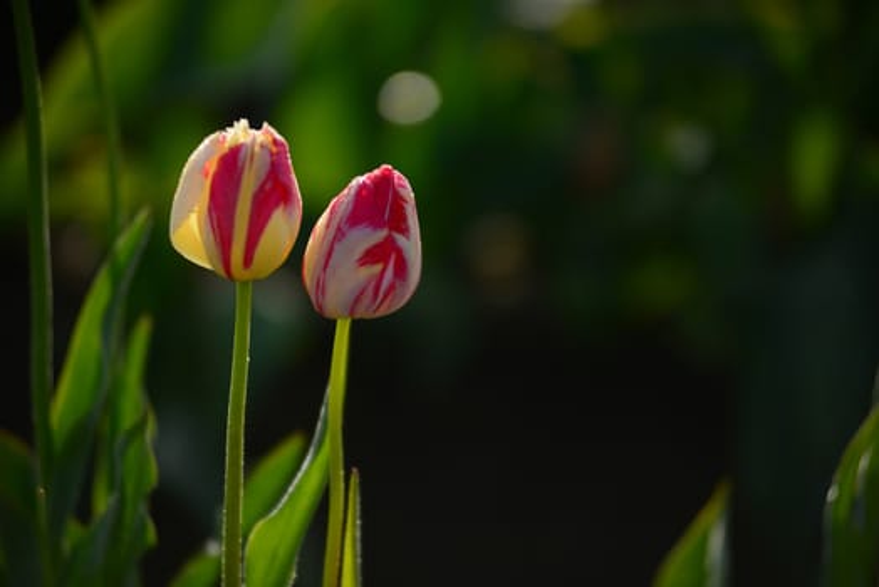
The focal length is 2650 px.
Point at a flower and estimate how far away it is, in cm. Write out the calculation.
Pixel: (237, 203)
Endpoints: (225, 277), (245, 119)
Size in pixels = √((245 - 225)² + (277 - 119)²) = 159 px
Real size ≈ 5.9 cm
Depth = focal length · real size / size in pixels = 2650 · 5.9 / 159 = 98.3 cm
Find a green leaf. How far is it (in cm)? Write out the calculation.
Pixel: (89, 371)
Endpoints: (52, 529), (136, 217)
Size in pixels = √((136 - 52)² + (529 - 217)²) = 323 px
Real size ≈ 14.2 cm
Depth = focal length · real size / size in pixels = 2650 · 14.2 / 323 = 116.5 cm
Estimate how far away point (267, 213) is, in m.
0.985
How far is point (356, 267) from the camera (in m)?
1.001
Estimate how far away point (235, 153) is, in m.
0.984
